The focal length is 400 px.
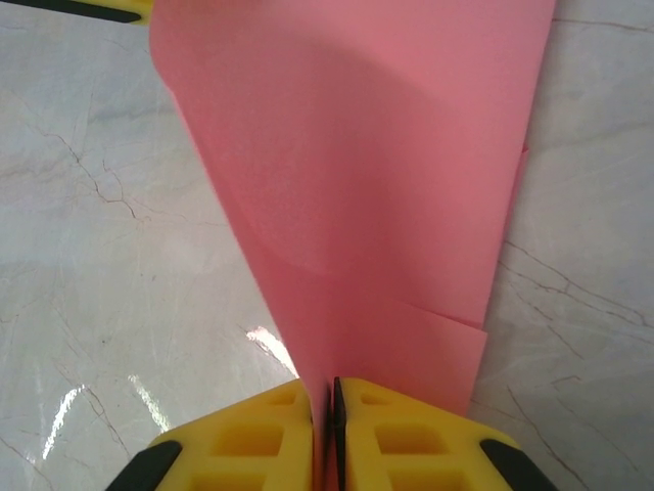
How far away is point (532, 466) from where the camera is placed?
0.056 metres

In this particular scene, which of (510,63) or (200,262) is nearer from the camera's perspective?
(510,63)

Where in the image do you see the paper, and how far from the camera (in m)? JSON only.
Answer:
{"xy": [378, 184], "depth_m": 0.092}

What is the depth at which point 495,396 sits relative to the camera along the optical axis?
8.2cm

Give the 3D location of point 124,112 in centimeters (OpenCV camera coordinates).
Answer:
(-8.1, -5.5, 16.2)

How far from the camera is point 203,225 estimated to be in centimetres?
13.0

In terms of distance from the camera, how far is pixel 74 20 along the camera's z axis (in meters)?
0.194

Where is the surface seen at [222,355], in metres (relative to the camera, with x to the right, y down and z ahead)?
(-0.030, 0.032, 0.119)

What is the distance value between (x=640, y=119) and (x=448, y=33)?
0.041 m

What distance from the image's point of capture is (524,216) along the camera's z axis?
8.4 centimetres

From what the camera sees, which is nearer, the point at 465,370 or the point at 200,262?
the point at 465,370

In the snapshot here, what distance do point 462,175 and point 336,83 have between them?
40 millimetres

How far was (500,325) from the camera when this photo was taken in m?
0.083

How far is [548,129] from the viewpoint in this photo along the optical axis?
0.084 m

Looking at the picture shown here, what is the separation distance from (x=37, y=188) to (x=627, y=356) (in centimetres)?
22.8

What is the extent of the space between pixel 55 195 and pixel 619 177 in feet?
0.674

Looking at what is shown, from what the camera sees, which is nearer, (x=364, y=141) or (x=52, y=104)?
(x=364, y=141)

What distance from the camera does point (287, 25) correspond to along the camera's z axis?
0.104 m
